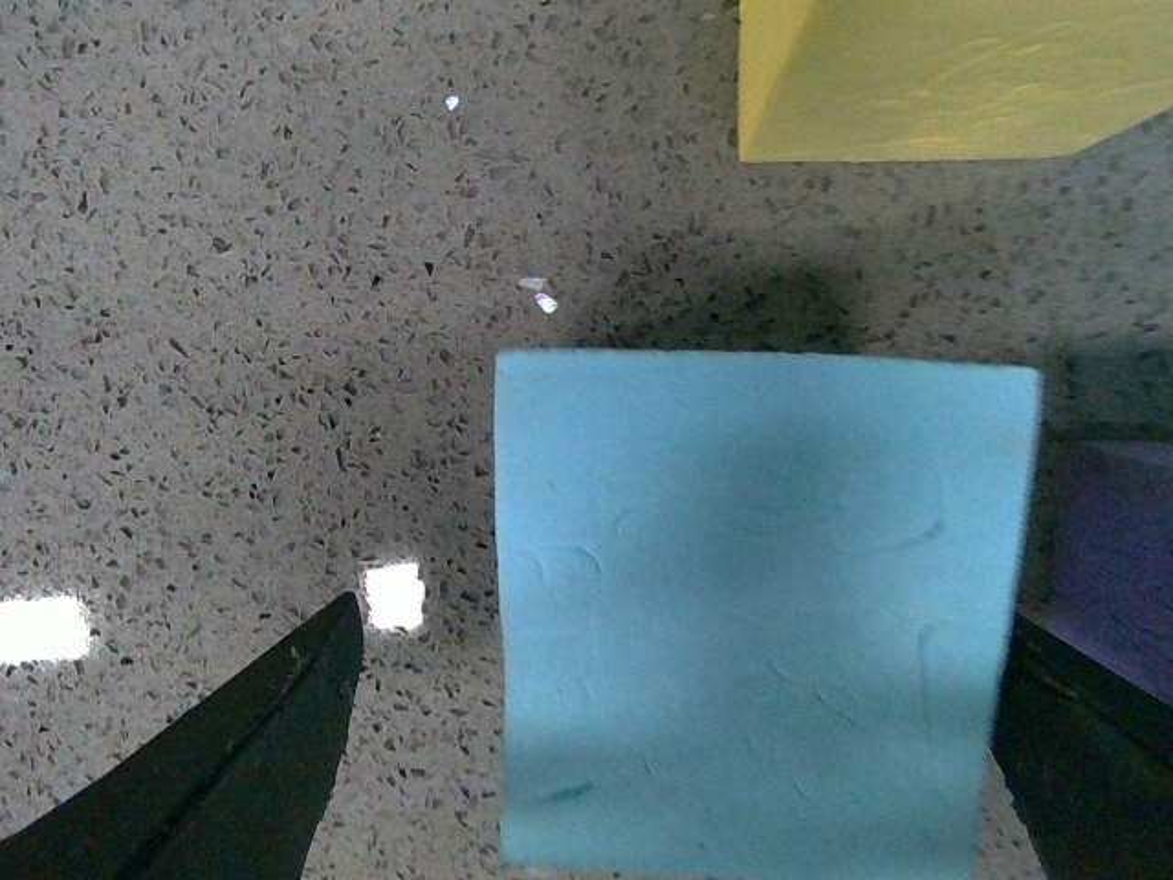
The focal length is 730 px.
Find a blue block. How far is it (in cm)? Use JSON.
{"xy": [761, 605], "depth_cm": 7.4}
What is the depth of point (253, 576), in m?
0.138
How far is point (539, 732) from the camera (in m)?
0.078
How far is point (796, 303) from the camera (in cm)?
12.4
